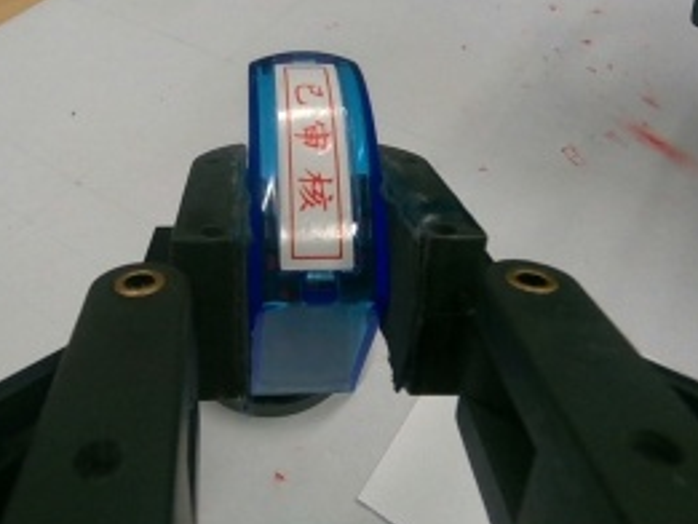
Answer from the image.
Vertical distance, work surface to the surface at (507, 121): 0cm
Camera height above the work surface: 20cm
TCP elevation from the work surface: 12cm
